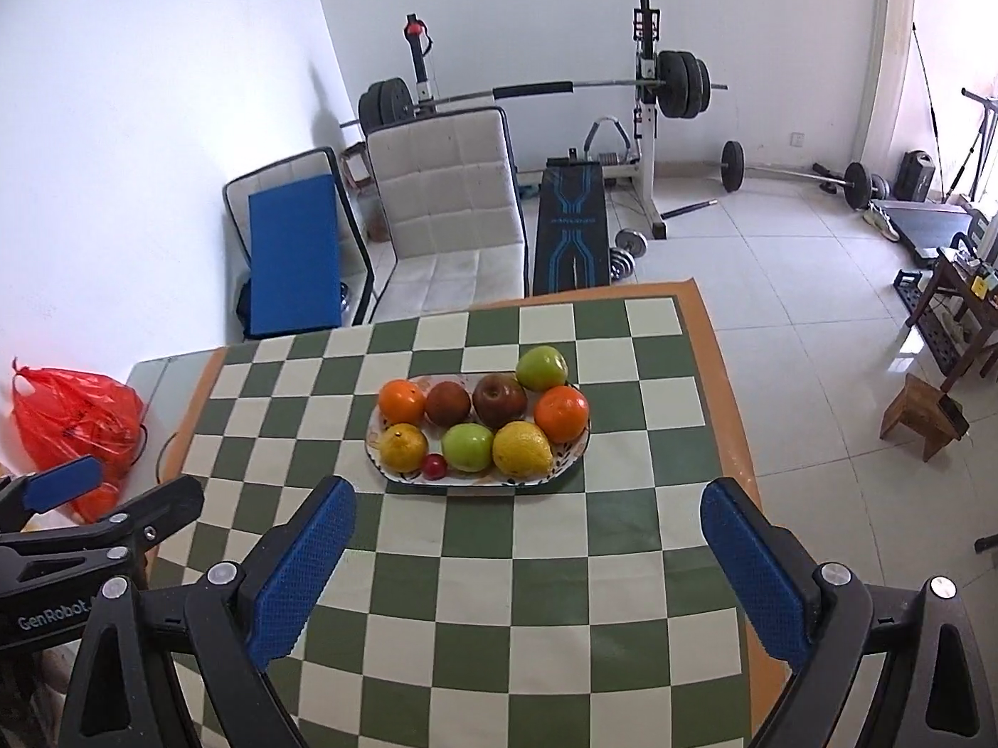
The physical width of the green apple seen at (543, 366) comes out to 61 mm.
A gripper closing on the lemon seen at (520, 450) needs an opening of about 61 mm.
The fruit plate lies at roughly 486 mm from the camera.
